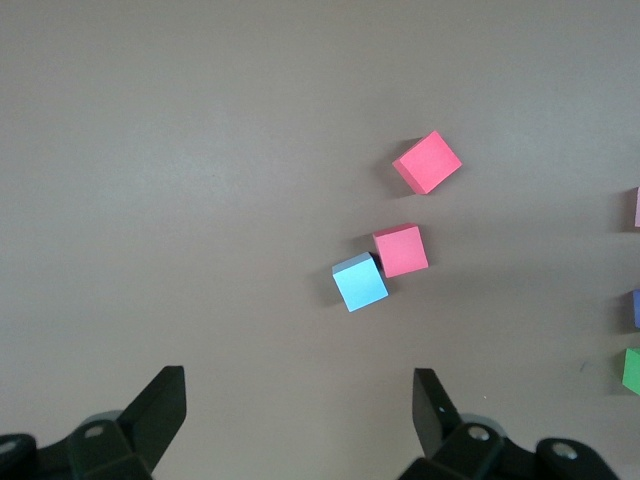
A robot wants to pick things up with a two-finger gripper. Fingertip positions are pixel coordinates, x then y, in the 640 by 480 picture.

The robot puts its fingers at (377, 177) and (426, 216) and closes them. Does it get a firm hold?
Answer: No

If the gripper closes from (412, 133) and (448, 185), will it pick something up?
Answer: Yes

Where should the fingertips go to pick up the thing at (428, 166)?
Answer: [[410, 139], [435, 190]]

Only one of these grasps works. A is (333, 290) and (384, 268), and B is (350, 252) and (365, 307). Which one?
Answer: B

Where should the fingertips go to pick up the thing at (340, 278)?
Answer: [[344, 254], [371, 305]]

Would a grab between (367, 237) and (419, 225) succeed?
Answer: Yes

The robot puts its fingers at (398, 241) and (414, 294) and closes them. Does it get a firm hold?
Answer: No

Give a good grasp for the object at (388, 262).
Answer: [[389, 221], [408, 275]]

